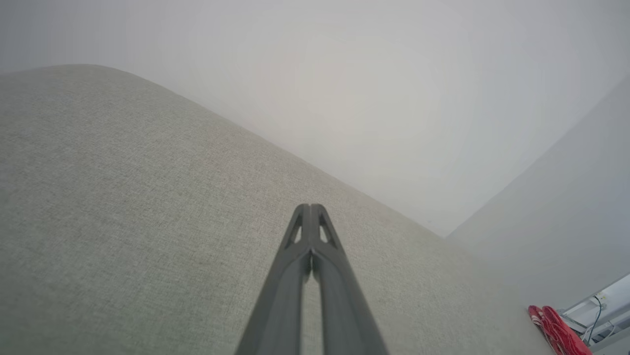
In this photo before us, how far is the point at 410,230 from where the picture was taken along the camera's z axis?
42.7 cm

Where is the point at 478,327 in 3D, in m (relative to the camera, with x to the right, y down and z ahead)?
(0.220, 0.214, 0.308)

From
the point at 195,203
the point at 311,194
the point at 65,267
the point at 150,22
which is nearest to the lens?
the point at 65,267

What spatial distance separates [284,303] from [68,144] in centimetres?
29.1

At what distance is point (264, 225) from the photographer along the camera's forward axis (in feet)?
0.86

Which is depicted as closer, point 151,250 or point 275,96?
point 151,250

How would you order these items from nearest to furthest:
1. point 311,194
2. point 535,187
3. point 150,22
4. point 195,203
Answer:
point 195,203 < point 311,194 < point 150,22 < point 535,187

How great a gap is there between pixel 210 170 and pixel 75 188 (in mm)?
126

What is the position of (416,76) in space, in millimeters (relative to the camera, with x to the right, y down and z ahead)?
(241, -219, 562)

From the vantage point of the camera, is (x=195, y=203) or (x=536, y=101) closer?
(x=195, y=203)

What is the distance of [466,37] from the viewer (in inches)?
20.30

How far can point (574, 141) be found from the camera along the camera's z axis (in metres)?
0.66

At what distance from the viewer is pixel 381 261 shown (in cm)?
31.2

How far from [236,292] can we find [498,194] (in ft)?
2.84

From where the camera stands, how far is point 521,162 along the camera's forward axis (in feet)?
2.29

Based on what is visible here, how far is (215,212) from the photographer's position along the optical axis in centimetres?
24.4

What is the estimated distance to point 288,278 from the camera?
6.5 centimetres

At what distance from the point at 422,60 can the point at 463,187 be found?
1.391ft

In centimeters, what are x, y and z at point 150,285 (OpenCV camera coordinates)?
(-11.8, 8.4, 16.7)

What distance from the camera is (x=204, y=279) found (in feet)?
0.62

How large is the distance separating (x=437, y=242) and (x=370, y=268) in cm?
22.3

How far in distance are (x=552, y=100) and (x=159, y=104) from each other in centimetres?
89.4
